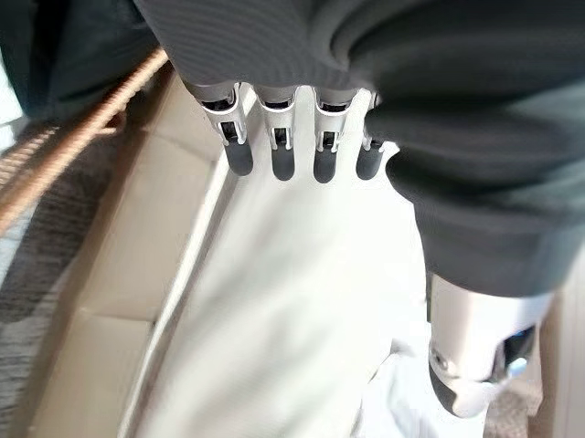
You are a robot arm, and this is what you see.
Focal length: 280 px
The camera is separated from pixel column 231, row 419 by 12 in.
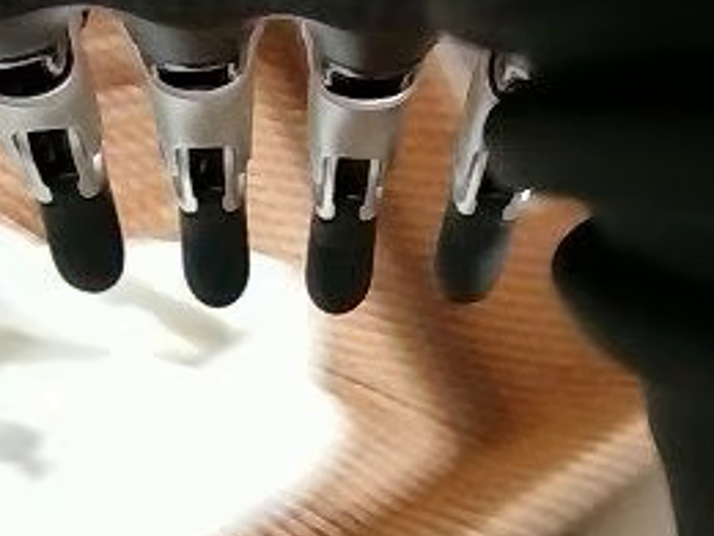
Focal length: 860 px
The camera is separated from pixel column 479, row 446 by 16 in.
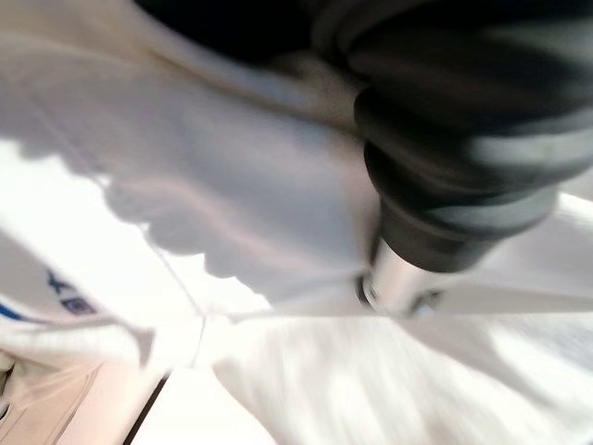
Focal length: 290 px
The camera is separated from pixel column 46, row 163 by 4 in.
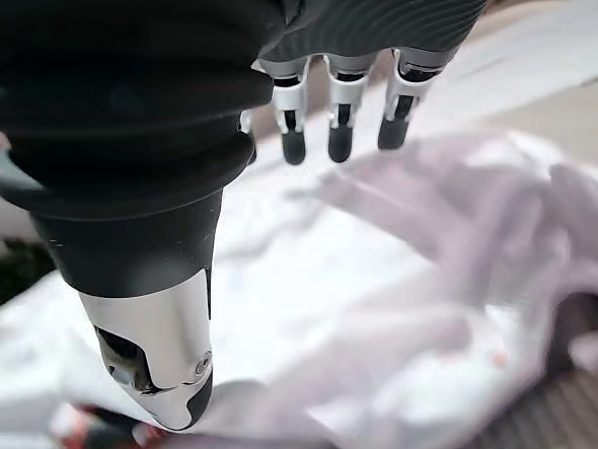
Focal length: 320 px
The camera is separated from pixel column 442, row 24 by 3 in.
